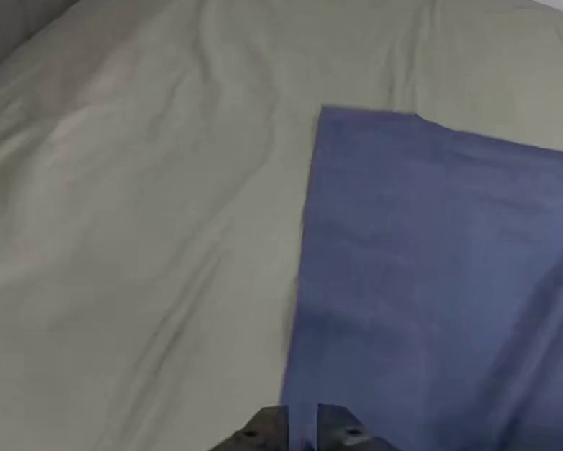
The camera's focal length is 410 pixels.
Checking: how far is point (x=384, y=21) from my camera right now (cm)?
56.7 centimeters from the camera.
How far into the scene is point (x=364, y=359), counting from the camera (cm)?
Roughly 24.4 centimeters from the viewpoint.
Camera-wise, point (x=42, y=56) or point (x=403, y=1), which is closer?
Point (x=42, y=56) is nearer the lens.
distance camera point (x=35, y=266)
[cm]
The depth is 28.0 centimeters.
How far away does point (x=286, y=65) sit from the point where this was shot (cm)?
Looks like 46.0 centimeters.
